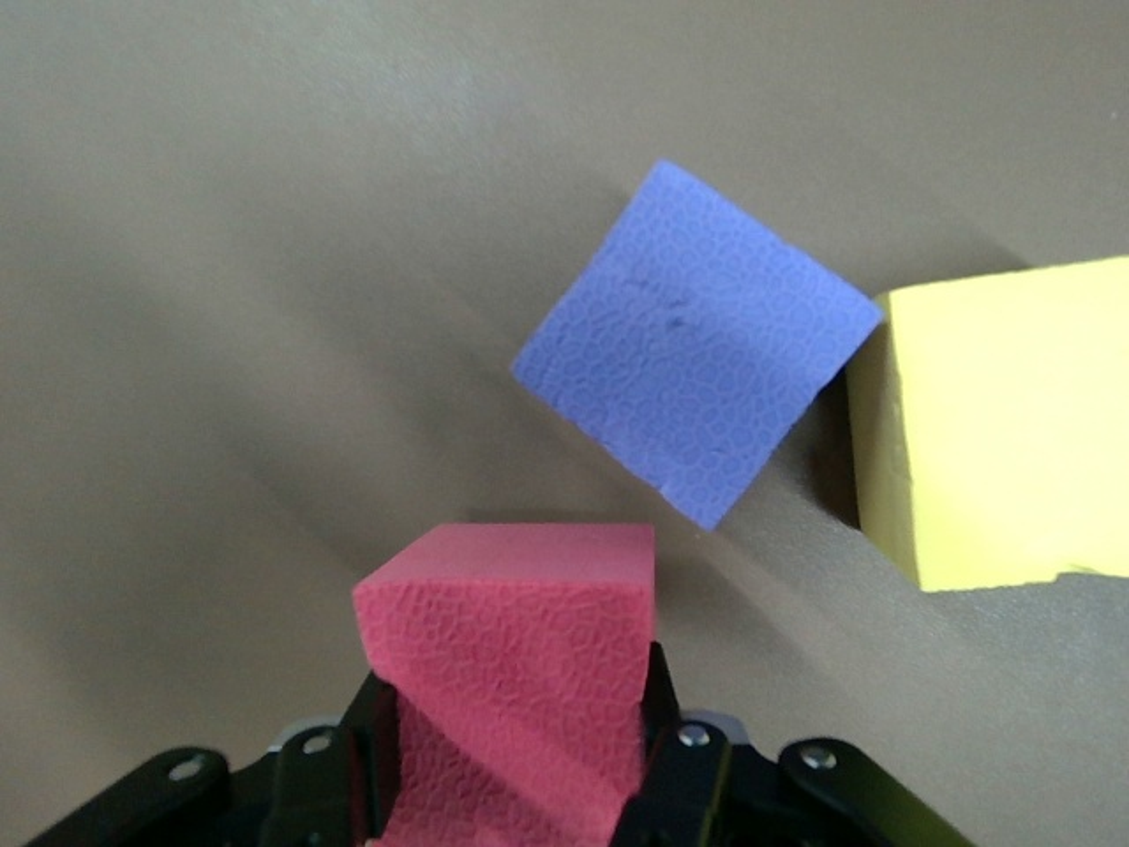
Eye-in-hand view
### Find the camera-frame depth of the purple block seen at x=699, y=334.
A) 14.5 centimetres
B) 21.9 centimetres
A)

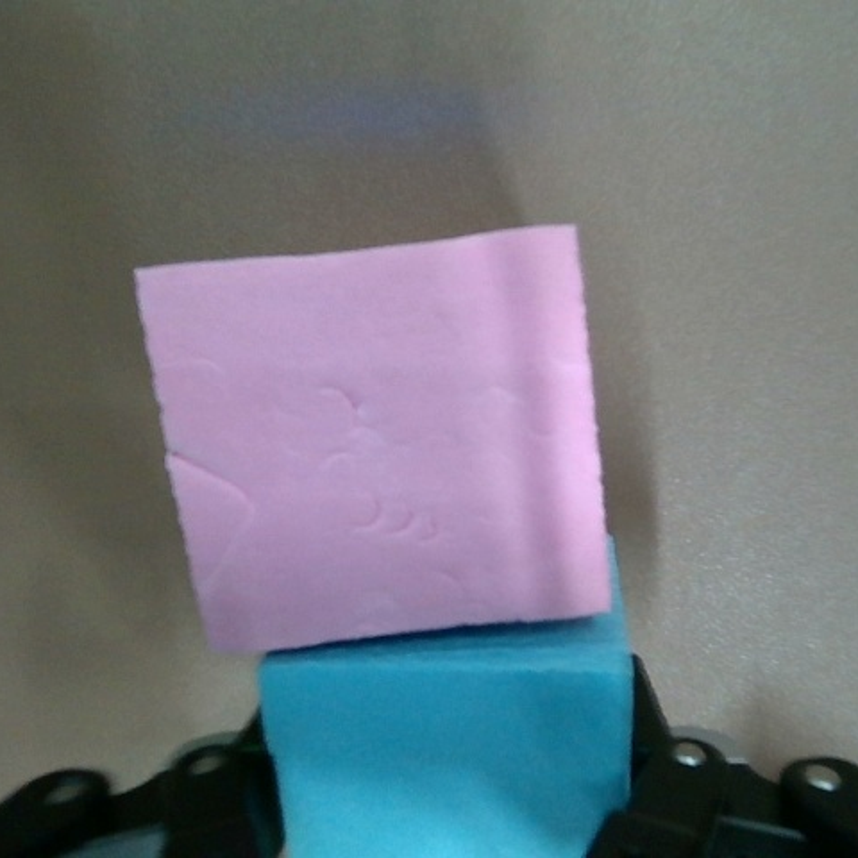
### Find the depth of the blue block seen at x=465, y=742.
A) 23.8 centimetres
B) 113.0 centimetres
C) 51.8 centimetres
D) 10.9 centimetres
D)

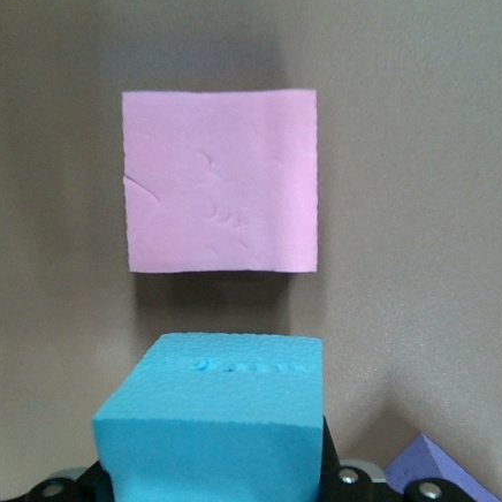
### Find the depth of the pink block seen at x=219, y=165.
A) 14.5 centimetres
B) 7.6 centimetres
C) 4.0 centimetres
A)

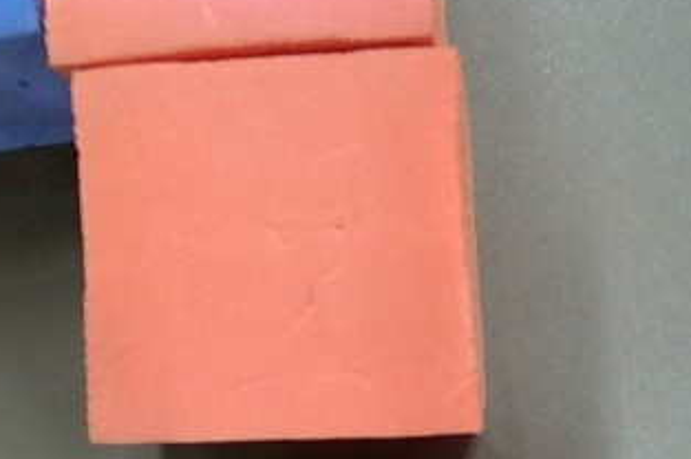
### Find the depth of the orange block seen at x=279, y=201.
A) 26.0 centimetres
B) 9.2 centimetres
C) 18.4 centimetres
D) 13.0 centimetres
D)

